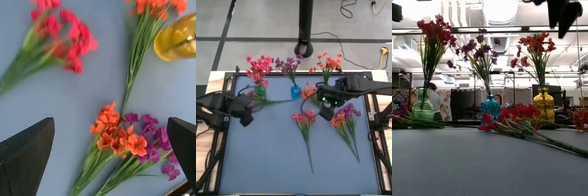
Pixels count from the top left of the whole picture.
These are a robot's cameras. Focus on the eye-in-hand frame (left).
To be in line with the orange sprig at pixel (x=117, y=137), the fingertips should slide 0.9 in to the right.
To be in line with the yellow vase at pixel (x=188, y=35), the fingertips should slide 4.5 in to the right.
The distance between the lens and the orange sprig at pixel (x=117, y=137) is 12.5 in.
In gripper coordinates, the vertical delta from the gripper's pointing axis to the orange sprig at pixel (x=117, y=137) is 5.0 in down.
